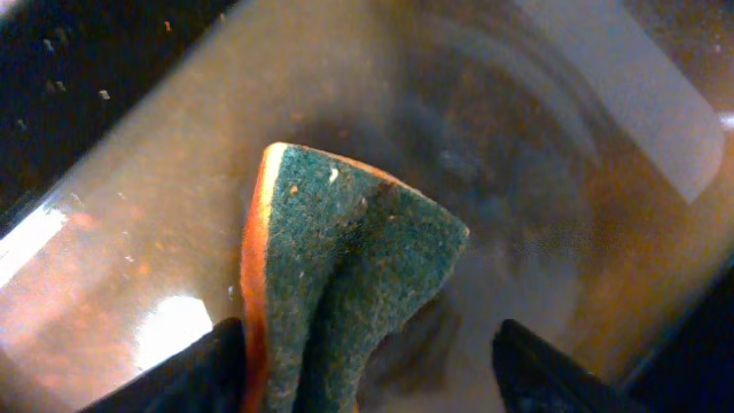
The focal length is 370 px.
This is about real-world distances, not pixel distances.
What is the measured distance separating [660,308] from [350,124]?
123 mm

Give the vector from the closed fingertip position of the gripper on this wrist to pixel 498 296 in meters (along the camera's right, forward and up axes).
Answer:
(0.042, 0.024, 0.005)

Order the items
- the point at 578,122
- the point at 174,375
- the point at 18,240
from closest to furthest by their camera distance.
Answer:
the point at 174,375, the point at 18,240, the point at 578,122

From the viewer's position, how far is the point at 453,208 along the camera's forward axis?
11.5cm

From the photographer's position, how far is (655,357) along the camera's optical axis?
0.12 metres

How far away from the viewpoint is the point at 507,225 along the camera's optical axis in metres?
0.12

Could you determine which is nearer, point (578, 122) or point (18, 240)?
point (18, 240)

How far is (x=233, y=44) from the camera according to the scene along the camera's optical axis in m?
0.10

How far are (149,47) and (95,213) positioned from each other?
4.7 cm

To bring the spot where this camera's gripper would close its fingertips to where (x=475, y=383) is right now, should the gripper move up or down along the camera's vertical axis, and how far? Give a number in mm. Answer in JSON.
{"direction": "down", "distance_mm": 23}

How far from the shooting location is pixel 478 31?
0.372 ft

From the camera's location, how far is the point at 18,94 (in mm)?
74

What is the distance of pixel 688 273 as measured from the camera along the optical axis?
0.13m

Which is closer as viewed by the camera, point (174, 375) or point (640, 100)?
point (174, 375)

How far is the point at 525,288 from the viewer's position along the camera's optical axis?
0.12 meters

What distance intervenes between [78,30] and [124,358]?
0.277 ft

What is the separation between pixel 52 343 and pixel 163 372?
62mm

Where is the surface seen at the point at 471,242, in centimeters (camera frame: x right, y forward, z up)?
(3.2, 11.7, -1.1)

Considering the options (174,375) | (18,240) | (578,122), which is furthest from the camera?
(578,122)

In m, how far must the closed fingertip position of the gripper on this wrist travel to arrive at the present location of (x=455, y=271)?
0.04

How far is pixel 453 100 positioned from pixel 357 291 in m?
0.07

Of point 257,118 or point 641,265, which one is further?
point 641,265

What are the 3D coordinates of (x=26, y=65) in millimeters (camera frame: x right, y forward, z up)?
(-66, 71, 27)

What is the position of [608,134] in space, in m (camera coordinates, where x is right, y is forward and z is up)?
(0.078, 0.121, 0.024)

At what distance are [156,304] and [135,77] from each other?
61 millimetres

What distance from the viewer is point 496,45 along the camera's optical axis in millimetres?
115

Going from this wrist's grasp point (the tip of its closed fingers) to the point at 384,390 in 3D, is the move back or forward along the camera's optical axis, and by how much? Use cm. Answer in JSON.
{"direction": "forward", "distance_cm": 2.0}
